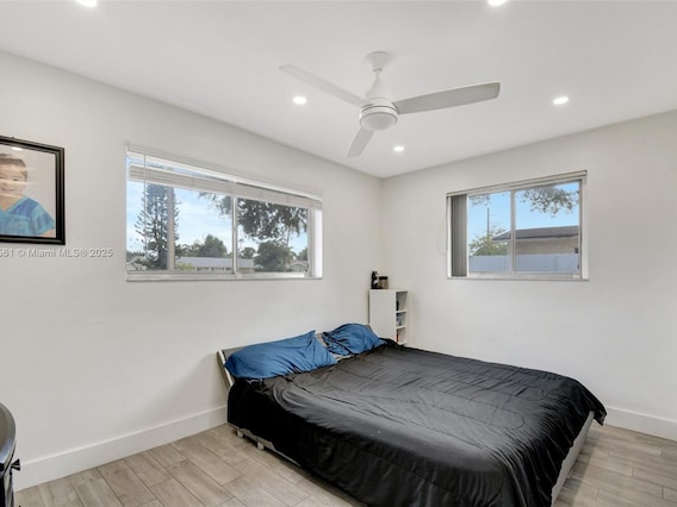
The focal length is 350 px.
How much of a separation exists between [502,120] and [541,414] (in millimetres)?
2401

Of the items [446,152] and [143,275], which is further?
[446,152]

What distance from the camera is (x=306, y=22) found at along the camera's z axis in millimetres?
1909

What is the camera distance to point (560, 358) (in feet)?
11.3

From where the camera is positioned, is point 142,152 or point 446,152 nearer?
point 142,152

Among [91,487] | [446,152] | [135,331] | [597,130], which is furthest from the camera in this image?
[446,152]

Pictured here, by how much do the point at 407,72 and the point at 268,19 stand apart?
3.16ft

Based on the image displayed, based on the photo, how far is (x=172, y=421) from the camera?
2819 mm

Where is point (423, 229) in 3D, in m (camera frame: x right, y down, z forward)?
(1.12, -0.32, 4.57)

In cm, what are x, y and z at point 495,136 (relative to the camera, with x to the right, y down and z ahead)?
(157, -117, 347)

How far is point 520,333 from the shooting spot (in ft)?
12.2

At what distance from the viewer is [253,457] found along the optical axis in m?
2.57

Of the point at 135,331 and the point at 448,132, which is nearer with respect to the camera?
the point at 135,331

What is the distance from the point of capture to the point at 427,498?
169 cm

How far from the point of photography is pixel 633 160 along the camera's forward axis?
10.2 ft

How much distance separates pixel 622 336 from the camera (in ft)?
10.2

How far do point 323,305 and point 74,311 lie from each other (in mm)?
2406

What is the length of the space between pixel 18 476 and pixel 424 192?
449cm

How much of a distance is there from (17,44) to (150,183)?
3.56 ft

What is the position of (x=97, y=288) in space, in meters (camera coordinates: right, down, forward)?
(-1.71, 0.25, 2.49)

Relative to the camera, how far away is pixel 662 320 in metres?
2.95

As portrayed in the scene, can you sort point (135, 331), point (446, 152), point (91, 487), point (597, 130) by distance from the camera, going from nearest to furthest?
point (91, 487) < point (135, 331) < point (597, 130) < point (446, 152)

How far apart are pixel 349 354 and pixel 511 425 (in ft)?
6.26
